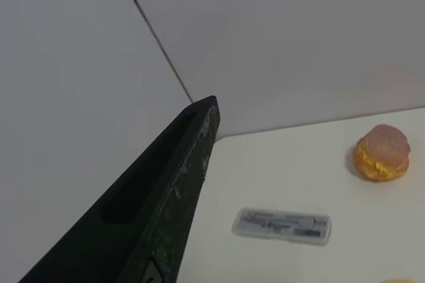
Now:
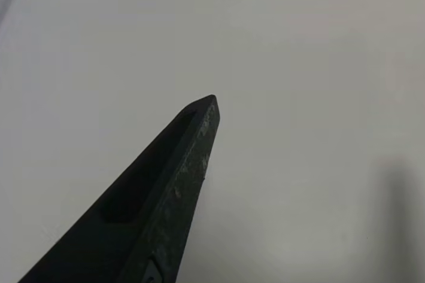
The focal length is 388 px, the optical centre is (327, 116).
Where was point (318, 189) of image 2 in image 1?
out of view
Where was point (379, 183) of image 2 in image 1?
out of view
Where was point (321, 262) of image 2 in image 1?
out of view
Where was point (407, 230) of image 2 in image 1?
out of view
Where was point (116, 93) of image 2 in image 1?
out of view
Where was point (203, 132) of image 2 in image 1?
on the gripper
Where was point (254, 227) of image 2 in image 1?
out of view
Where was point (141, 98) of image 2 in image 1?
out of view
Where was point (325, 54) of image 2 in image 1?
out of view
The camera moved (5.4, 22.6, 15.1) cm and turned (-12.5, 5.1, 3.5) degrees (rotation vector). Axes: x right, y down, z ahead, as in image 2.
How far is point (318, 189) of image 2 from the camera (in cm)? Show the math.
Match in image 1: out of view, so can't triangulate
Depth by eye ≈ 18.9 cm
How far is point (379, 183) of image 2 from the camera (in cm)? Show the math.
Match in image 1: out of view, so can't triangulate
Depth by eye ≈ 18.6 cm
